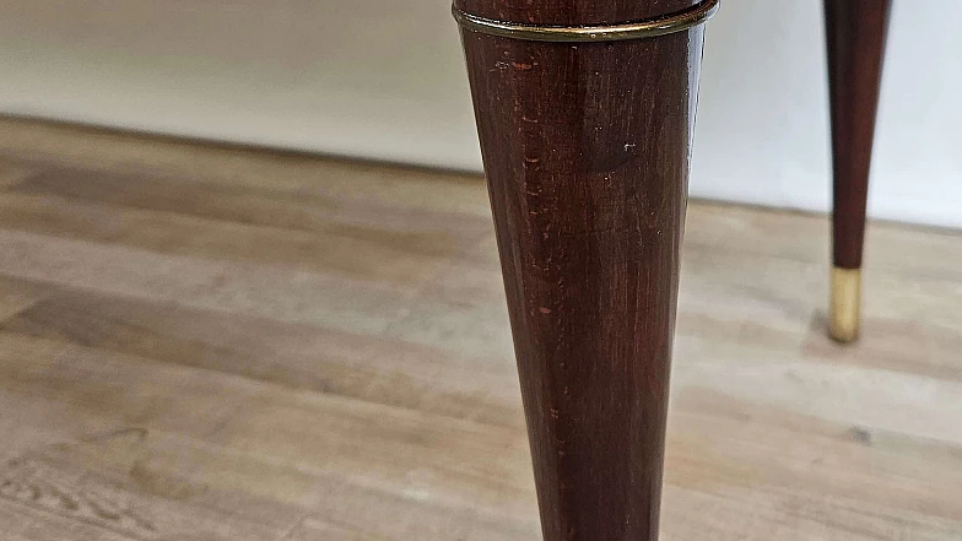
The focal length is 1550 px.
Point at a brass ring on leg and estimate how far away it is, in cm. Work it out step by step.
Location: (596, 28)
Edge pixels: (458, 22), (715, 10)
Span in the image = sqrt((715 - 458)^2 + (22 - 10)^2) = 257 px
Physical span: about 6.5 cm
Distance = focal length * physical span / span in the image = 1550 * 6.5 / 257 = 39.2 cm
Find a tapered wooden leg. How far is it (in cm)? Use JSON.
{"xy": [857, 9], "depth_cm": 74.4}
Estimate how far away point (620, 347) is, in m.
0.426
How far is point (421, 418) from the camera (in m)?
0.759
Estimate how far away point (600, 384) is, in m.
0.430
